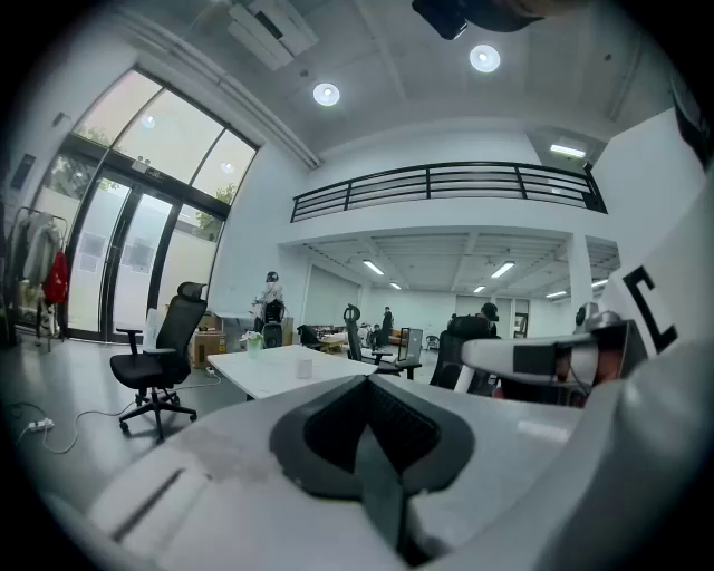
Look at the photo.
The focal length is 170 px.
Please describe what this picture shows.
The picture shows a fisheye view of a spacious white-walled interior with office chairs, tables, tall glass doors and an upper level, with dark gripper jaws in the foreground.

For this image, is the camera closer to the point at 304,367 or not, when compared with the surface at 479,218? Return a boolean.
true

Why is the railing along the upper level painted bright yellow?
The railing is black, not yellow.

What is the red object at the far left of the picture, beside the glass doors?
It is a red item, apparently a bag or garment, hanging on a rack.

